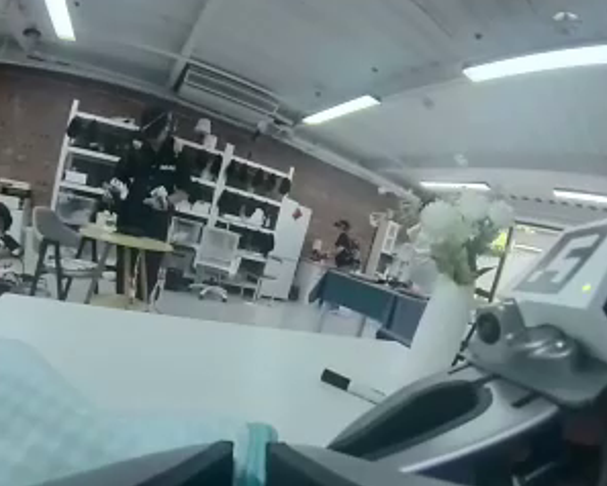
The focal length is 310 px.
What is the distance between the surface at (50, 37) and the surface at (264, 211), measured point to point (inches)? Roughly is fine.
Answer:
~148 inches.
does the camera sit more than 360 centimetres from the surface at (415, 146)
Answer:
Yes.
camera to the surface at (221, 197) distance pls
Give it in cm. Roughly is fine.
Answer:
~411 centimetres.
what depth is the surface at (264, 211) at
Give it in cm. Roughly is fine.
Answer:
~452 centimetres.
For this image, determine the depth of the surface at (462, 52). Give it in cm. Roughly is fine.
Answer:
~249 centimetres.
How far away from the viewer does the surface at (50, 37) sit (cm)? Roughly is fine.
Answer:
~282 centimetres.
